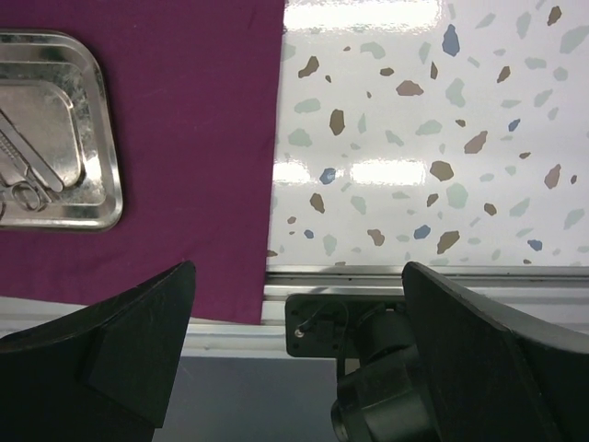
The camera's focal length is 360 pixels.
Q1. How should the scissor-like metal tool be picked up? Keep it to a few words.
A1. gently, away from the tips

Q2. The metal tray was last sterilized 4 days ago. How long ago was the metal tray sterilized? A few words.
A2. 4 days ago

Q3. What is the direct line distance between the tray at pixel (102, 197) and the point at (277, 59) in millimetres?
A3. 196 mm

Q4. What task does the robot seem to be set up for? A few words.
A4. handling surgical-style instruments

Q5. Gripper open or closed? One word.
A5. open

